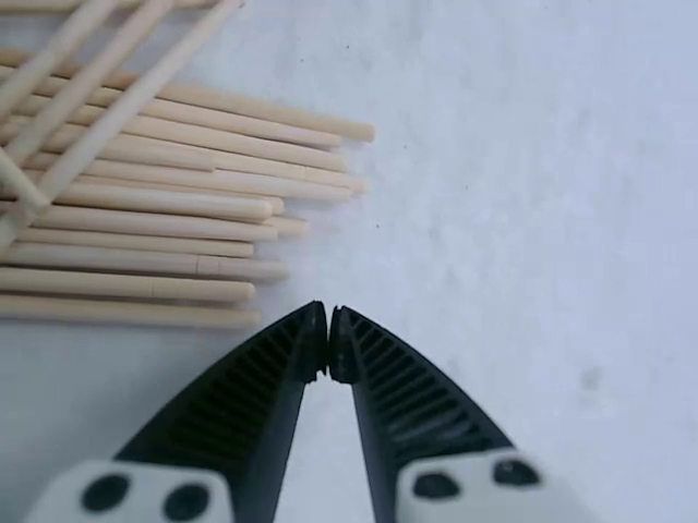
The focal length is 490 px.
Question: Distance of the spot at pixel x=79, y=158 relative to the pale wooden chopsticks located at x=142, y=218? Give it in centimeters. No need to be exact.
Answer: 2 cm

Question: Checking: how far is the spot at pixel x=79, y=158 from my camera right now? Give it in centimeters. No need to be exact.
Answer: 13 cm

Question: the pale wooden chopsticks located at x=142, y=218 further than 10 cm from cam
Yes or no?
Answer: Yes

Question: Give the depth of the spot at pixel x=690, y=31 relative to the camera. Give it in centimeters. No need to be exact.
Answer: 21 cm

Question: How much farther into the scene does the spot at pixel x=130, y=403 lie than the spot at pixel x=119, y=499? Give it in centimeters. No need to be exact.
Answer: 6 cm

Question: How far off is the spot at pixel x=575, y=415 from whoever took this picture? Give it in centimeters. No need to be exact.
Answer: 17 cm

